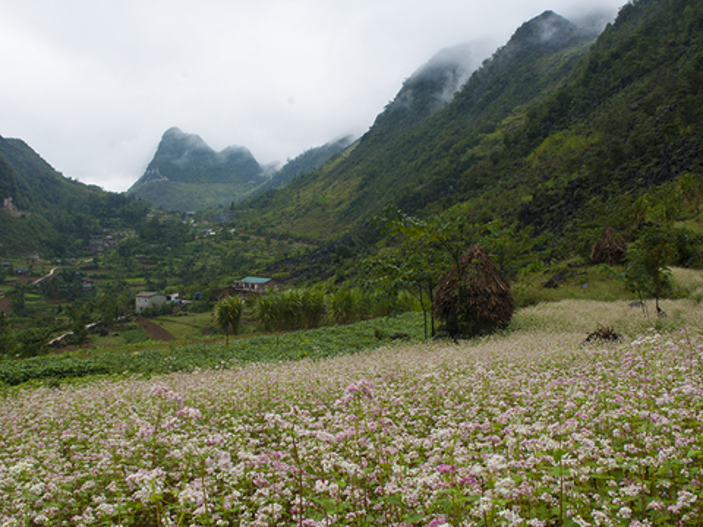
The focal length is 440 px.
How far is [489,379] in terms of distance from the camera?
21.6ft

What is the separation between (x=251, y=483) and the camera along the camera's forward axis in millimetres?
4226

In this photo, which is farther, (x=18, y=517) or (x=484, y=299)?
(x=484, y=299)

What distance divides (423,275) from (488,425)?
1250 cm

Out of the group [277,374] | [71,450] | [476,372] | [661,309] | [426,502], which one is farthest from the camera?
[661,309]

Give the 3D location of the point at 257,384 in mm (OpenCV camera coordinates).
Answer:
(-1848, 2336, 8386)

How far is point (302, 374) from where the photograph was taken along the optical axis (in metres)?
9.26

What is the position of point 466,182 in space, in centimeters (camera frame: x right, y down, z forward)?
(2008, -1441, 7864)

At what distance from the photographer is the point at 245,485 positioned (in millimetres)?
4117

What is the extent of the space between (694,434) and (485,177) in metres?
77.0

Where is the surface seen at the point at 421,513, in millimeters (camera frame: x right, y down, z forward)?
(494, 1809, 3235)

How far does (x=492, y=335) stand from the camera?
48.8ft

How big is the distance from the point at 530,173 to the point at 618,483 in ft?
211

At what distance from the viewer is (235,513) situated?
13.2ft

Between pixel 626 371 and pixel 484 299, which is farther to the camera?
pixel 484 299

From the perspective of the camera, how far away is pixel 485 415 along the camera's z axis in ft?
16.7

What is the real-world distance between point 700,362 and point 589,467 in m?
4.42

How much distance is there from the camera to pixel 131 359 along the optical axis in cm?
1772

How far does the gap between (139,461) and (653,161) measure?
48.8m

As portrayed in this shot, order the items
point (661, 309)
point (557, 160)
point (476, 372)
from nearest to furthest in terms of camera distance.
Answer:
point (476, 372) < point (661, 309) < point (557, 160)

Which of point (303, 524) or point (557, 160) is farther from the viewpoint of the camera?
point (557, 160)

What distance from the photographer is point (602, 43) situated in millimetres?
82242

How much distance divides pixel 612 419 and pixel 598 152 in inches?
2131
